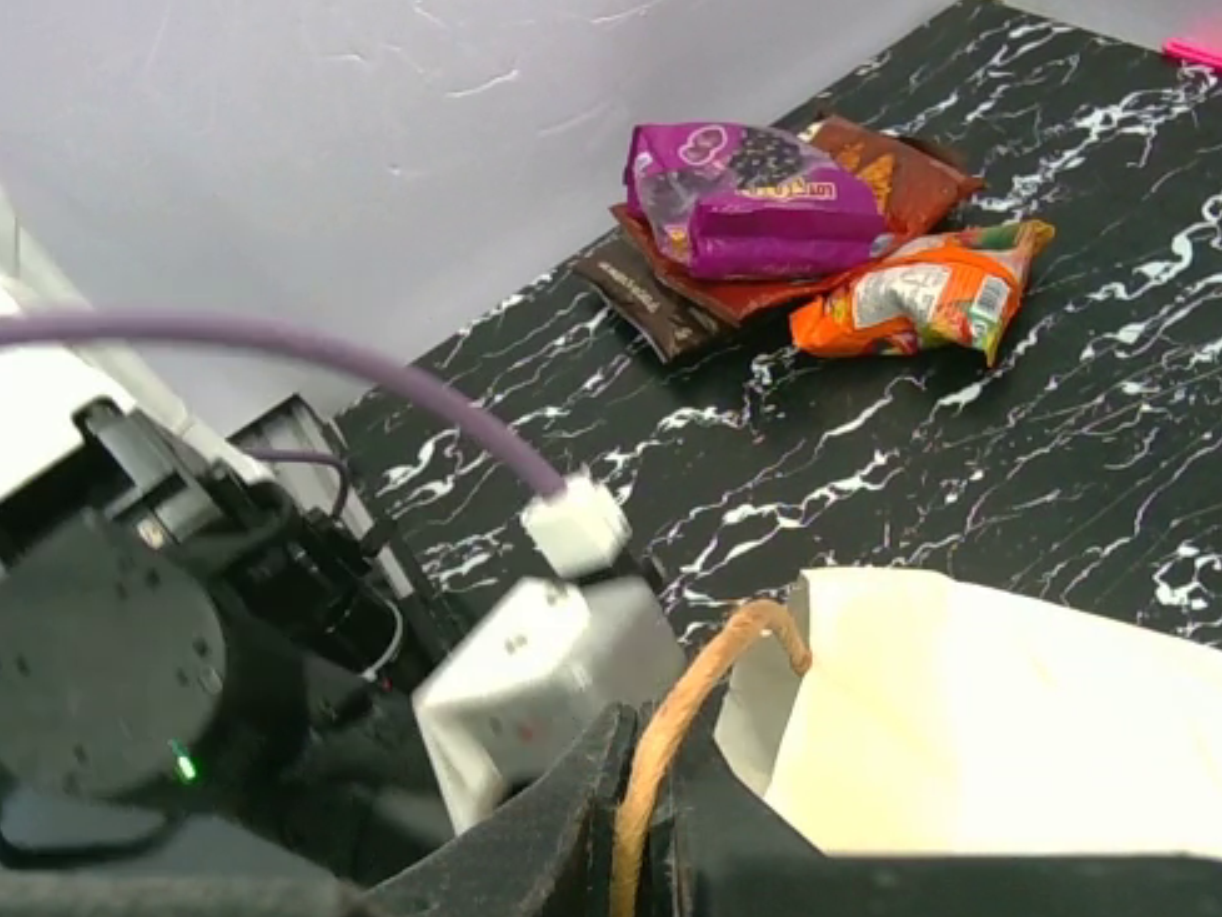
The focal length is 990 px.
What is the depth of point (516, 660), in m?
0.224
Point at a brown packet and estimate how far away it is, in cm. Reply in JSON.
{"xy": [673, 323], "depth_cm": 70.0}
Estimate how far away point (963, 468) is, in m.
0.590
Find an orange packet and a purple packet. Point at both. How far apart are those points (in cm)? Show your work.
Orange packet: at (945, 291), depth ≈ 61.3 cm
Purple packet: at (738, 203), depth ≈ 64.7 cm
Offset across the image ≈ 14.5 cm
Depth offset = 64.7 − 61.3 = 3.4 cm
Total distance = √(offset across the image² + depth offset²) = √(14.5² + 3.4²) = 14.9 cm
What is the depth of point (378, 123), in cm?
73.4
